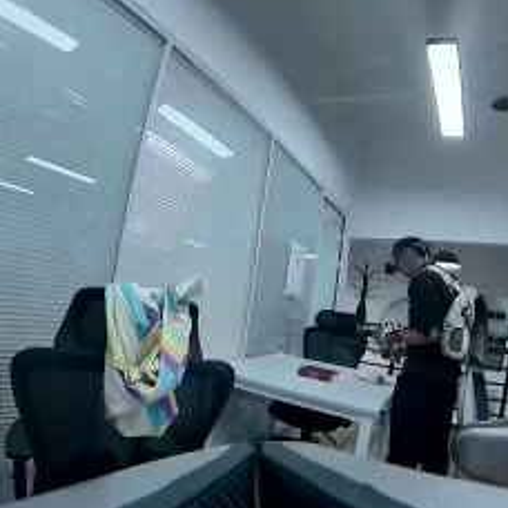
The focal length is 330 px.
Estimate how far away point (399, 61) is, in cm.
233.9
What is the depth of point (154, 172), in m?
1.421
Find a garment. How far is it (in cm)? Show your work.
Location: (139, 348)
Edges: (106, 356), (188, 358)
Apparent span = √((188 - 106)² + (358 - 356)²) = 82 px
Real span ≈ 15.4 cm
Depth = focal length × real span / apparent span = 330 × 15.4 / 82 = 62.0 cm
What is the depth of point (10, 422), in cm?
97.4
